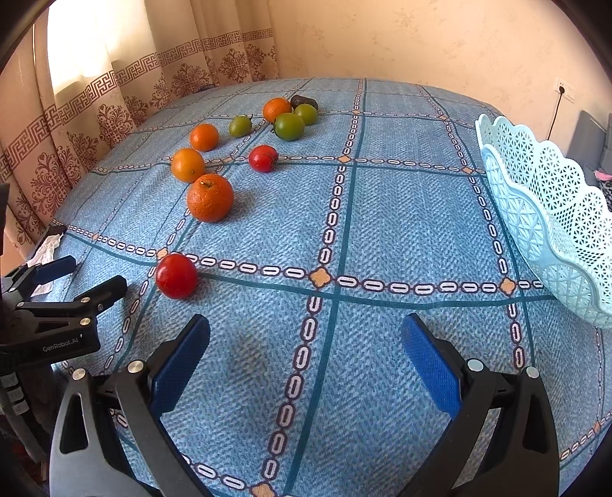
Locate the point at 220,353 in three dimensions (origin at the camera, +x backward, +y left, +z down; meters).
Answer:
(-0.117, 0.047, 0.058)

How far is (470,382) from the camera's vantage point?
0.054 meters

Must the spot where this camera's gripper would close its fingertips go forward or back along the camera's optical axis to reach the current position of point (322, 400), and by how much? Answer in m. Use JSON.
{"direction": "back", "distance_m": 0.031}

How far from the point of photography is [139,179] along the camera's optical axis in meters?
0.239

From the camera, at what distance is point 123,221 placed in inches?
7.64

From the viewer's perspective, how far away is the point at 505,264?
4.61 inches

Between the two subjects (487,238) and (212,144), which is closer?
(487,238)

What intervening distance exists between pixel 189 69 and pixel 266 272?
76.1 centimetres

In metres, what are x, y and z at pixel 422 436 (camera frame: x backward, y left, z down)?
(-0.077, -0.058, 0.091)

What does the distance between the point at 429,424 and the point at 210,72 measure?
0.898m

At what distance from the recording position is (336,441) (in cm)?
8.4

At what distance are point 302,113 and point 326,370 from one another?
275 mm

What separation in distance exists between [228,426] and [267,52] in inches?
50.57

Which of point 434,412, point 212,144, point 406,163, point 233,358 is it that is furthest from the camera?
point 212,144

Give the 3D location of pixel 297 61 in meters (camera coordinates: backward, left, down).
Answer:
(-0.891, 0.030, -0.942)

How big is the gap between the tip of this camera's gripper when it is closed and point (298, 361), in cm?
2.7

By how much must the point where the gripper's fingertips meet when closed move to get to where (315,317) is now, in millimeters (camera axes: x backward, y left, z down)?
(4, -6, 0)

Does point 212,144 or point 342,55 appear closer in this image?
point 212,144

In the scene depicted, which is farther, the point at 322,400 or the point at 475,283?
the point at 475,283

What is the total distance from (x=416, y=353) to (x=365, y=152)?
0.193 metres

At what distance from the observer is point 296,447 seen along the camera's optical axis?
0.273ft

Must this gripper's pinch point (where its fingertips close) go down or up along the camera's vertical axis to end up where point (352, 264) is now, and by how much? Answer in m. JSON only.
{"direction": "up", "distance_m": 0.028}

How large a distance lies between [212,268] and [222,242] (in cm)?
2.3

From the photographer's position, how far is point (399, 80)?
82.5 centimetres

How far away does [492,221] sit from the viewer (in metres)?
0.140

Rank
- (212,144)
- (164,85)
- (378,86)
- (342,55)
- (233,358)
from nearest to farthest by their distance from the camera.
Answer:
(233,358)
(212,144)
(378,86)
(164,85)
(342,55)

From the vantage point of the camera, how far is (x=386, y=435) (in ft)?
0.268
